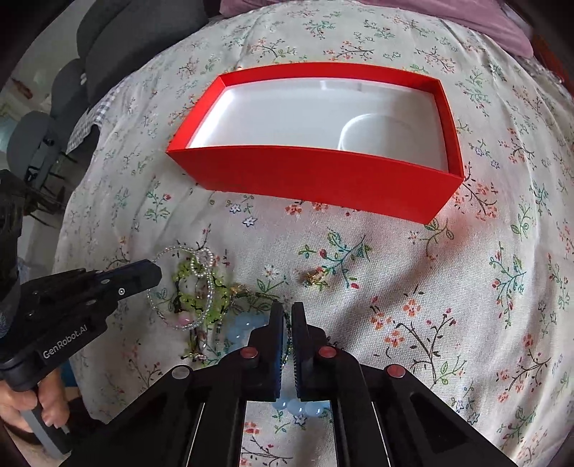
open red box position in the image: [323, 179]
pixel of the gold earring: [316, 277]
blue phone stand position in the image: no blue phone stand visible
